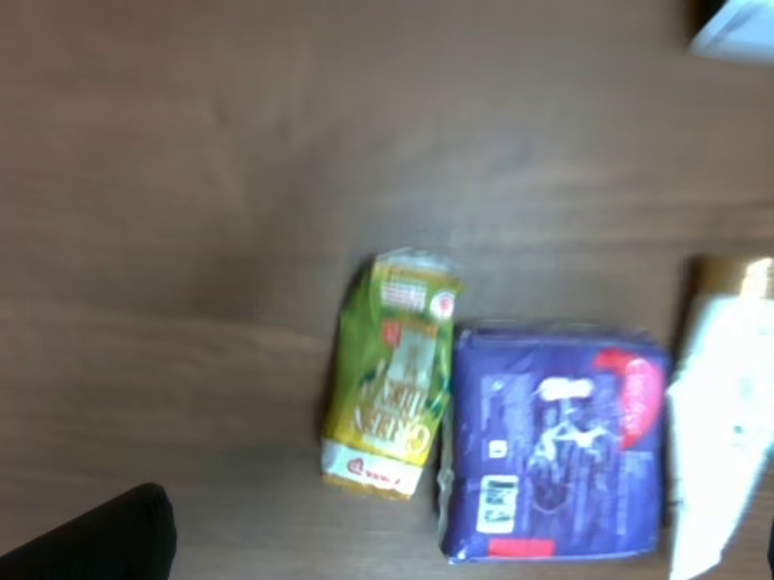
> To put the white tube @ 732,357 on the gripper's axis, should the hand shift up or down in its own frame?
Down.
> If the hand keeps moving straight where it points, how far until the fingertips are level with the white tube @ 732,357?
0.23 m.
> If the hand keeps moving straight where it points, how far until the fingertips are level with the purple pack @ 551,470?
0.17 m.
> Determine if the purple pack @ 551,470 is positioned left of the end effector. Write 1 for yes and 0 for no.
0
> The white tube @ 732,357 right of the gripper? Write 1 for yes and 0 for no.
1
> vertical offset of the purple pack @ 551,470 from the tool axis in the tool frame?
Down: 0.14 m.
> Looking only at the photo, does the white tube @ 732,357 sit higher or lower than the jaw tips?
Higher.
